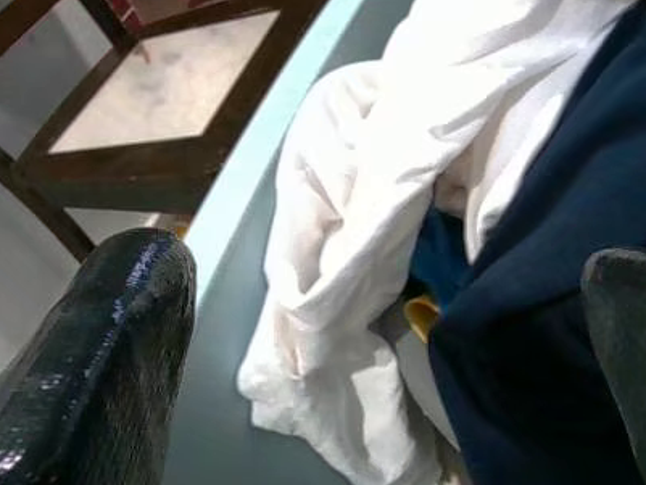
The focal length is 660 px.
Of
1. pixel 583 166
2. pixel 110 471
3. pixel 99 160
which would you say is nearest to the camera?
pixel 110 471

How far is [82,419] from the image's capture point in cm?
6.2

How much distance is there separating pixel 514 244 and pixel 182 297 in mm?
125

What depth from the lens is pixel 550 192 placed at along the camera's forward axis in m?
0.188

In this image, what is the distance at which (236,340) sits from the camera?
29.0 cm

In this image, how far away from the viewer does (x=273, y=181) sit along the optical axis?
0.320 metres

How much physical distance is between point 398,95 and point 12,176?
80.6 cm

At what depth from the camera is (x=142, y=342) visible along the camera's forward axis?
7.6 cm

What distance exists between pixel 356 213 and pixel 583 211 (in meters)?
0.114

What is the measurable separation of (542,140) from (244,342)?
15.8cm

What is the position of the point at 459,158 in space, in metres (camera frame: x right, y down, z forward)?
(0.051, -0.031, 0.237)

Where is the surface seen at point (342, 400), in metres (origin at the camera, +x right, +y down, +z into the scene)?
(0.009, 0.068, 0.282)

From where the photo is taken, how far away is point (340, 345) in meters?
0.275

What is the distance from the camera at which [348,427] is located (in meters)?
0.284

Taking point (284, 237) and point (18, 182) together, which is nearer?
point (284, 237)

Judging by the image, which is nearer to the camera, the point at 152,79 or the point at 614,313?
the point at 614,313

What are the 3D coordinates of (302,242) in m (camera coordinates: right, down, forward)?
(-0.009, 0.000, 0.288)

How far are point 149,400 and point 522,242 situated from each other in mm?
136

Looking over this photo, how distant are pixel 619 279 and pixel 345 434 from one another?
0.210 metres

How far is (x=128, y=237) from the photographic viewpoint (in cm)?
9.1

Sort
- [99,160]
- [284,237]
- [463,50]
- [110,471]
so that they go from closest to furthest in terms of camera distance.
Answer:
[110,471] → [463,50] → [284,237] → [99,160]

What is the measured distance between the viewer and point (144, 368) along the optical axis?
7.7 cm

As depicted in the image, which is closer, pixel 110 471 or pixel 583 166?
pixel 110 471
